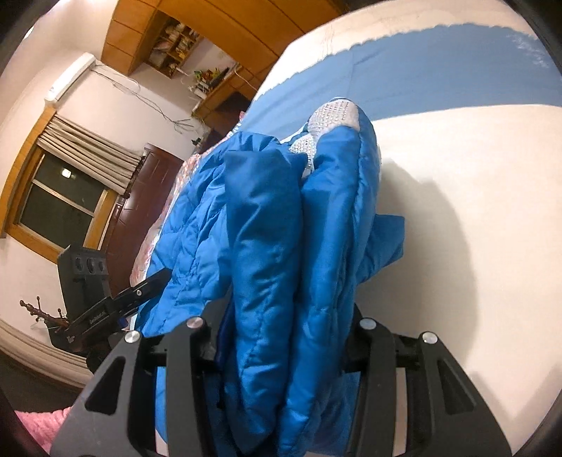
Point to the jacket. Format: JSON
Answer:
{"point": [274, 246]}
